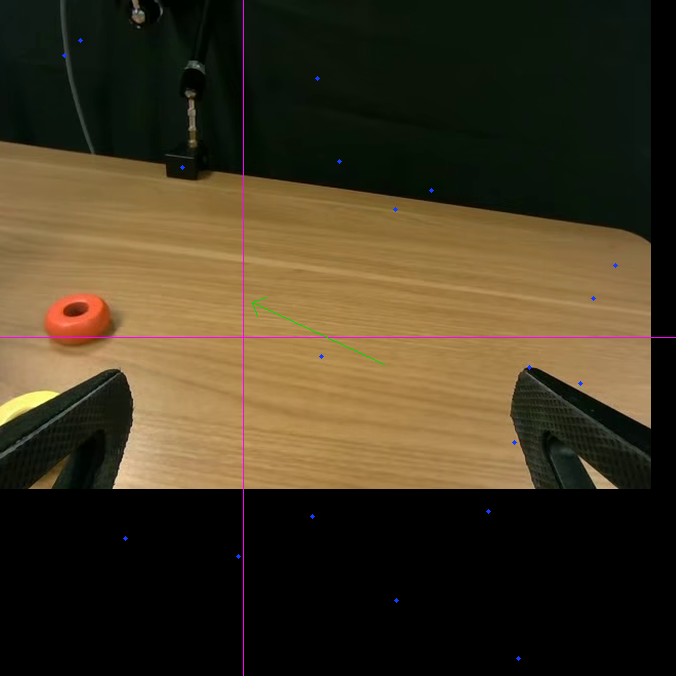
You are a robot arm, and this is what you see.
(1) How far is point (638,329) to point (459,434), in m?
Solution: approximately 0.265 metres
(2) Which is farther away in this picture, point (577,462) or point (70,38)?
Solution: point (70,38)
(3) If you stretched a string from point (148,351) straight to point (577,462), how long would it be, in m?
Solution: approximately 0.288 metres
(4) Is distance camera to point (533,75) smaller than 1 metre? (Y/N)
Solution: Y
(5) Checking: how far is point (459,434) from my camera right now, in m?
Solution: approximately 0.270 metres
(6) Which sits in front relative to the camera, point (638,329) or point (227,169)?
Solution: point (638,329)
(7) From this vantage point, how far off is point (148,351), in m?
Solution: approximately 0.297 metres
